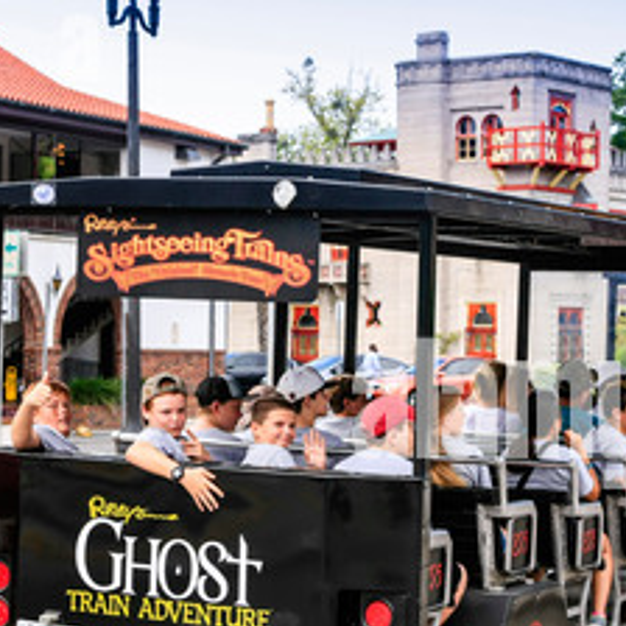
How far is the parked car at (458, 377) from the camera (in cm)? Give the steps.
Opposite edges: (437, 366), (475, 382)
True span ≈ 25.7 cm
Span in the image = √((475 - 437)² + (382 - 366)²) = 41 px
Focal length ≈ 1630 px
Depth = focal length × true span / span in the image = 1630 × 25.7 / 41 = 1021.7 cm
